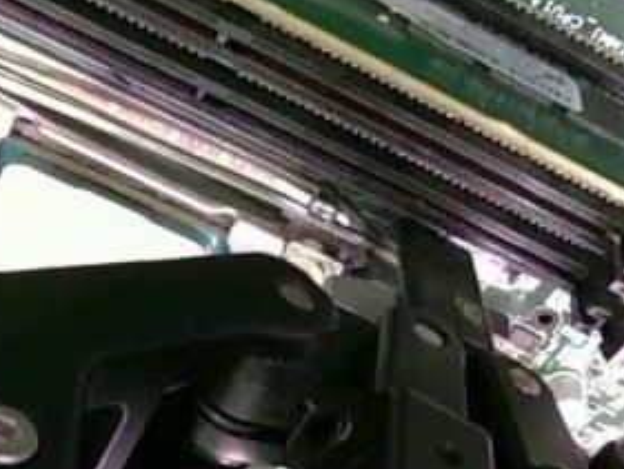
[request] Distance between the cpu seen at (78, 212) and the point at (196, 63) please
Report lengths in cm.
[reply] 3.5 centimetres
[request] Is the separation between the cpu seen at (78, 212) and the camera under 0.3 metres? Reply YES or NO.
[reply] YES
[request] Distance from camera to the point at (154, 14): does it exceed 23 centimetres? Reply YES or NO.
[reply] NO
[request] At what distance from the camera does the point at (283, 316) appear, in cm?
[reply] 10.9 centimetres
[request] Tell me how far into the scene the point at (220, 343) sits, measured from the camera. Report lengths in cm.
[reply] 10.1 centimetres
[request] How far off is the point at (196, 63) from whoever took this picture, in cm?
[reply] 14.3 centimetres
